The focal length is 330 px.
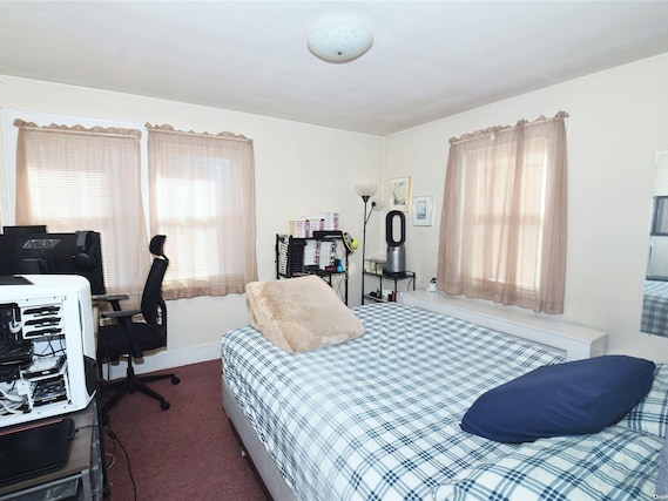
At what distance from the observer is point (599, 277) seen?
2443 mm

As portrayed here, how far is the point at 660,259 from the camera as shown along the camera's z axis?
200 centimetres

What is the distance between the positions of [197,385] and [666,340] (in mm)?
3332

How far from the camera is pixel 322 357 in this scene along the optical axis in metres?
1.78

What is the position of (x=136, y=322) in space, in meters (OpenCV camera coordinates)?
(-1.63, 0.59, 2.65)

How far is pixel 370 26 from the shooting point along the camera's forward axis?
176 cm

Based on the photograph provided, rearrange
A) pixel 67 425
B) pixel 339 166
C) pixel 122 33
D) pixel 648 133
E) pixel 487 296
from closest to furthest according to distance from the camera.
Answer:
pixel 67 425, pixel 122 33, pixel 648 133, pixel 487 296, pixel 339 166

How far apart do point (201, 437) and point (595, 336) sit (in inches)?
107

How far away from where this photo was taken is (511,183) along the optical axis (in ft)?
9.37

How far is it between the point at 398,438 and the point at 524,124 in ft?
8.72

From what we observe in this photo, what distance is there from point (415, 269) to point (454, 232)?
692 millimetres

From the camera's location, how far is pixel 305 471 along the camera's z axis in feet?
3.88

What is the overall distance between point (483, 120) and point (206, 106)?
8.38 ft

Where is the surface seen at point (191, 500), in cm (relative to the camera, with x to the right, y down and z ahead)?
(-72, 127, 165)

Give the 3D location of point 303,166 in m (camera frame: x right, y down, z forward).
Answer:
(-0.35, -0.94, 3.66)

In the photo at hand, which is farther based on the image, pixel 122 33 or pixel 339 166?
pixel 339 166

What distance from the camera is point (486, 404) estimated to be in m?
1.15

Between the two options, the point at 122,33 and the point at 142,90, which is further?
the point at 142,90

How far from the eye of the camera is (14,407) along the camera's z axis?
0.98 metres

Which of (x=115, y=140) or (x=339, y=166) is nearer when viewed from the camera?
(x=115, y=140)

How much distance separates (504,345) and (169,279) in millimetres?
2710

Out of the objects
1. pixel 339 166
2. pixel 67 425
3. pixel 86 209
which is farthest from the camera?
pixel 339 166

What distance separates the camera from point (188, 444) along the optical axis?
2063 millimetres
